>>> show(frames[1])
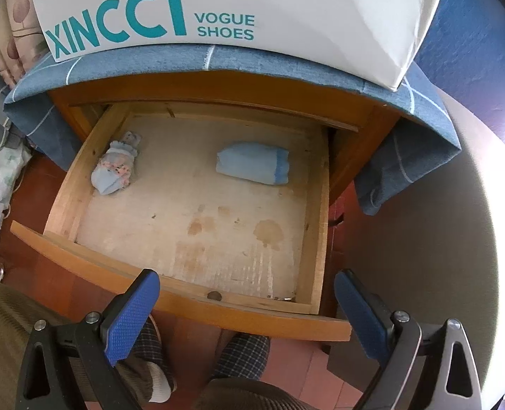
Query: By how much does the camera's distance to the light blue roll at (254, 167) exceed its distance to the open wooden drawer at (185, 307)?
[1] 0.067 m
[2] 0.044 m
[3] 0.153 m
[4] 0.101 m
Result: 3
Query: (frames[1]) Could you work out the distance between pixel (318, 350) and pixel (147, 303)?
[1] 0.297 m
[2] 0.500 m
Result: 2
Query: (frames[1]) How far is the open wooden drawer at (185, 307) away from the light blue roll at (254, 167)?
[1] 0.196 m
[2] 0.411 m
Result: 1
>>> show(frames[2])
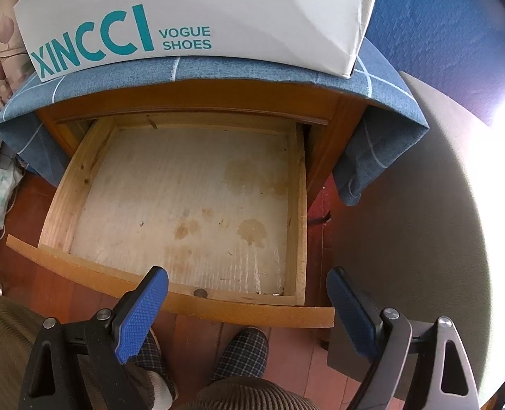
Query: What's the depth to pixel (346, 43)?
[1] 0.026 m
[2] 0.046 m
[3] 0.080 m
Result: 3
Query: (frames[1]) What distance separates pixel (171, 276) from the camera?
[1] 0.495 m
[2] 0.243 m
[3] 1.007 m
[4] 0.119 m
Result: 2
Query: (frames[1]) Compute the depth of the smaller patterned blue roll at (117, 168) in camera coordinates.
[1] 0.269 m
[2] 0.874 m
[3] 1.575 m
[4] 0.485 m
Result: 1
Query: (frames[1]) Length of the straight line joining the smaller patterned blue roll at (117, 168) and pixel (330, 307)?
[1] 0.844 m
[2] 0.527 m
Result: 2
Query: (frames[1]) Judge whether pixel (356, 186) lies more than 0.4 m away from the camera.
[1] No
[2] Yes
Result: 1
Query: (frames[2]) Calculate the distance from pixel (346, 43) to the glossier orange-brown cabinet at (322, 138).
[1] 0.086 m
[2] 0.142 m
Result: 2
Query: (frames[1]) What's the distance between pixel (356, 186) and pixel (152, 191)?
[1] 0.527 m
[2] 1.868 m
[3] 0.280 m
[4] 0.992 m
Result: 3
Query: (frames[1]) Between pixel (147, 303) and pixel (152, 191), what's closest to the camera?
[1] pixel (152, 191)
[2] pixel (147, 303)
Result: 2
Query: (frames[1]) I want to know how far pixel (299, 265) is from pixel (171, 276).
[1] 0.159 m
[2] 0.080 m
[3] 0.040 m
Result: 1
